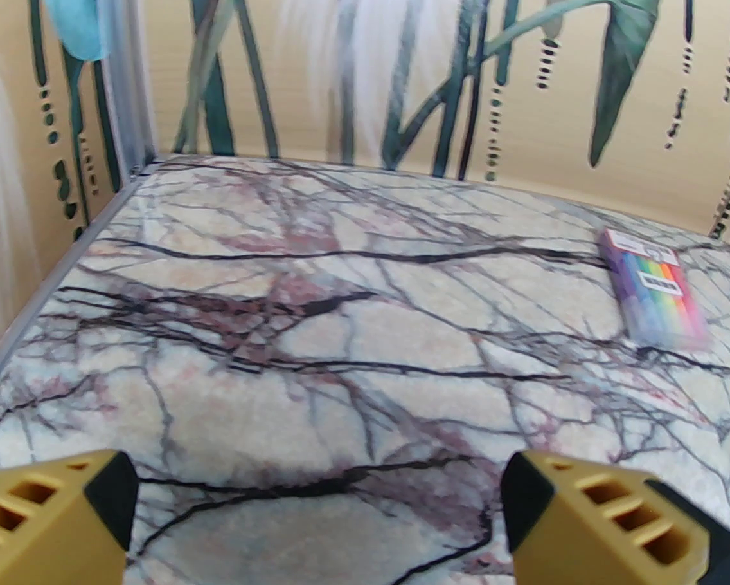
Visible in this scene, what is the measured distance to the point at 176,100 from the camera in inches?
15.99

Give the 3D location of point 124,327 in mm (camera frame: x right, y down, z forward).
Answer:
(-149, 23, 237)

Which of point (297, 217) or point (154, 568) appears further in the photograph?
point (297, 217)

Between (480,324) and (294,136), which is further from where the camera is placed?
(294,136)

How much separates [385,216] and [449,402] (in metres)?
0.178

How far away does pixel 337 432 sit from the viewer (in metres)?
0.208

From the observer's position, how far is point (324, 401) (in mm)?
220

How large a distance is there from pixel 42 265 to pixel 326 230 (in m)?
0.268

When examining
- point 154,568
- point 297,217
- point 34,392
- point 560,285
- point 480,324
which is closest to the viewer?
point 154,568

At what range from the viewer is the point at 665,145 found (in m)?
0.383

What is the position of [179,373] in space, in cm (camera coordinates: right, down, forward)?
(-10.2, 4.6, 22.0)

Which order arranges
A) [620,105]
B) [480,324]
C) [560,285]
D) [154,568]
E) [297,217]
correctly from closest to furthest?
[154,568] → [480,324] → [560,285] → [297,217] → [620,105]

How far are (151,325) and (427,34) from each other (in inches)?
13.57

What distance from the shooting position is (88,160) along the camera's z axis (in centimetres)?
35.8

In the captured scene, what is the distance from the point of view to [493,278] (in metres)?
0.309

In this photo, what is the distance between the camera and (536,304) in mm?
293

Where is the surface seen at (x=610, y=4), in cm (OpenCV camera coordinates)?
(25.9, -27.8, 29.4)

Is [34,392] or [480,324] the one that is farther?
[480,324]

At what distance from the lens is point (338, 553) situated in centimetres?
16.2

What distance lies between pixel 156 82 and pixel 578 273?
1.528 feet

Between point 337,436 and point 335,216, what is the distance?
194 mm

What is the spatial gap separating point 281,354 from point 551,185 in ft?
1.183

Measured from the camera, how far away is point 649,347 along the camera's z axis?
0.270 metres
